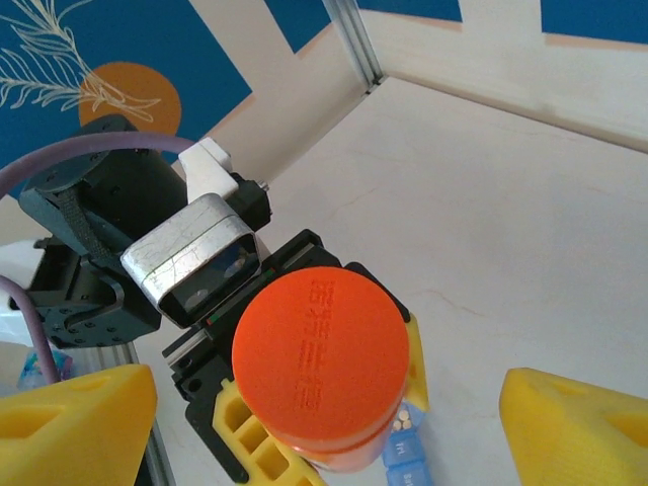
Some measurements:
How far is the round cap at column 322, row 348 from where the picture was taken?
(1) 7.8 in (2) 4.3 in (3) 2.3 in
2
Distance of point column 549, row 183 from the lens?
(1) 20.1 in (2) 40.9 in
1
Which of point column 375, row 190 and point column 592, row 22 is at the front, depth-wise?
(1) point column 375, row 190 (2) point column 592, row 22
2
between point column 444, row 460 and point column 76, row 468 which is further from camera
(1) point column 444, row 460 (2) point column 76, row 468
1
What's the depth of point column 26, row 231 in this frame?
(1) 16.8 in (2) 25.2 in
2
